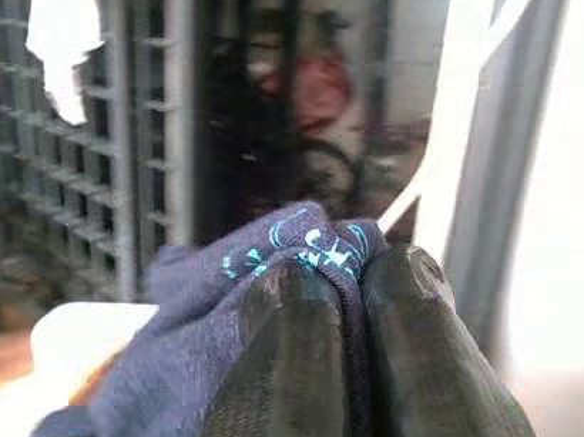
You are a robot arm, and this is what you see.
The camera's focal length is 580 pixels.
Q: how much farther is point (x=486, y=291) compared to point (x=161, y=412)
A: 26.6 inches.
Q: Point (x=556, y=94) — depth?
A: 27.4 inches.
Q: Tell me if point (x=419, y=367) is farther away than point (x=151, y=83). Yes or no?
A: No.
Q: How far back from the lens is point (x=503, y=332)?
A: 31.7 inches.
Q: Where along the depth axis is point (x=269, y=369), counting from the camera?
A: 2.5 inches.
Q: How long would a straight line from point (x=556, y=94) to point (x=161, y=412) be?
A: 27.9 inches.
